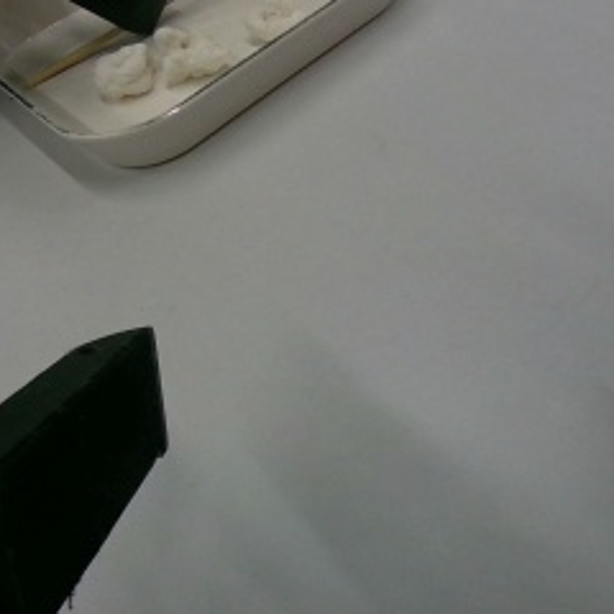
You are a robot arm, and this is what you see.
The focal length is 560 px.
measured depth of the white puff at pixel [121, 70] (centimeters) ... 19.7
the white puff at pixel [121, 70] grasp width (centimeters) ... 2.0
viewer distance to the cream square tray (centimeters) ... 16.6
